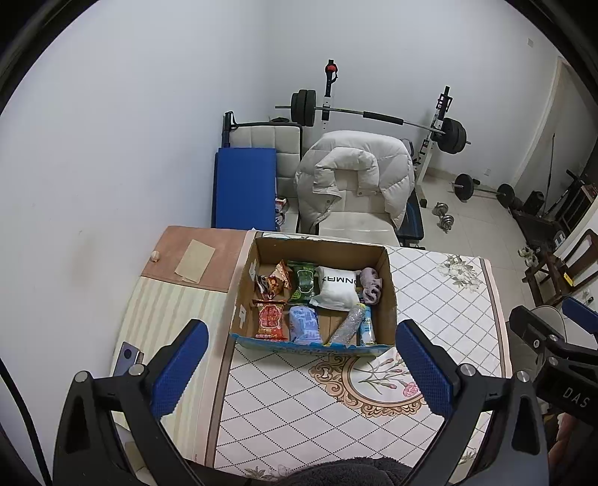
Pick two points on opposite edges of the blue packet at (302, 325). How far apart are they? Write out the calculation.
Physical span: about 6.5 cm
Edge pixels: (289, 326), (318, 325)
Apparent span = sqrt((318 - 289)^2 + (326 - 325)^2) = 29 px
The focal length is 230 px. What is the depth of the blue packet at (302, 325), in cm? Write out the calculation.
Depth = focal length * physical span / apparent span = 230 * 6.5 / 29 = 51.6 cm
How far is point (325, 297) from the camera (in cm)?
52.5
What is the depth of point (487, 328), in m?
0.507
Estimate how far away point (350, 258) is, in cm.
58.3
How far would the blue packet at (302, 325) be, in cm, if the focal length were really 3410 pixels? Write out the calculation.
Depth = focal length * physical span / apparent span = 3410 * 6.5 / 29 = 764.3 cm
